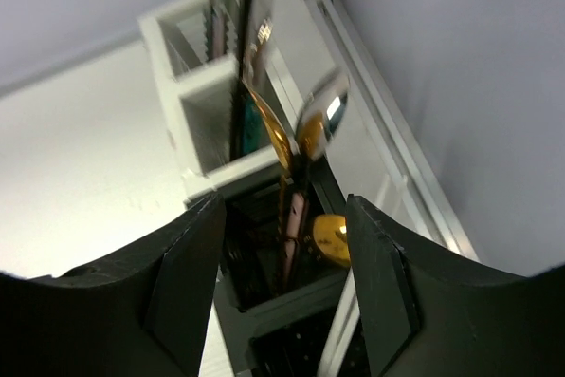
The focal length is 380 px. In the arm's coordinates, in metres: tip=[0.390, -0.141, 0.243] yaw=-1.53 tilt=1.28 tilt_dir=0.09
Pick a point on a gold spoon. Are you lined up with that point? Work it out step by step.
Gold spoon: at (326, 237)
Spot straight below the gripper: (312, 250)
Offset right in the image ≈ 0.010 m
Offset up in the image ≈ 0.007 m
Image right, in the arm's axes = (cos(yaw), sin(yaw)) = (cos(-1.53), sin(-1.53)) = (0.041, -0.999)
Image up, in the arm's axes = (-sin(yaw), cos(yaw)) = (0.999, 0.041)
Move = offset right × image right + offset up × image up = 0.010 × (0.041, -0.999) + 0.007 × (0.999, 0.041) = (0.007, -0.010) m
Goal = tip + move = (0.390, -0.141) + (0.007, -0.010) = (0.397, -0.151) m
Length of the move = √(0.007² + (-0.010)²) = 0.012 m
Lined up (within 0.02 m)? 0.012 < 0.02, so yes
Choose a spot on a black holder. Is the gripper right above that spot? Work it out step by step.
Black holder: at (268, 313)
Spot straight below the gripper: (312, 250)
Offset right in the image ≈ -0.028 m
Offset up in the image ≈ -0.040 m
Image right, in the arm's axes = (cos(yaw), sin(yaw)) = (cos(-1.53), sin(-1.53)) = (0.041, -0.999)
Image up, in the arm's axes = (-sin(yaw), cos(yaw)) = (0.999, 0.041)
Move = offset right × image right + offset up × image up = -0.028 × (0.041, -0.999) + (-0.040) × (0.999, 0.041) = (-0.041, 0.026) m
Goal = tip + move = (0.390, -0.141) + (-0.041, 0.026) = (0.349, -0.115) m
Length of the move = √((-0.041)² + 0.026²) = 0.049 m
Lined up (within 0.02 m)? 0.049 ≥ 0.02, so no
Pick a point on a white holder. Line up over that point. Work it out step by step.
White holder: at (206, 104)
Spot straight below the gripper: (312, 250)
Offset right in the image ≈ -0.088 m
Offset up in the image ≈ 0.125 m
Image right, in the arm's axes = (cos(yaw), sin(yaw)) = (cos(-1.53), sin(-1.53)) = (0.041, -0.999)
Image up, in the arm's axes = (-sin(yaw), cos(yaw)) = (0.999, 0.041)
Move = offset right × image right + offset up × image up = -0.088 × (0.041, -0.999) + 0.125 × (0.999, 0.041) = (0.121, 0.093) m
Goal = tip + move = (0.390, -0.141) + (0.121, 0.093) = (0.511, -0.048) m
Length of the move = √(0.121² + 0.093²) = 0.153 m
Lined up before the move (within 0.02 m)? 0.153 ≥ 0.02, so no
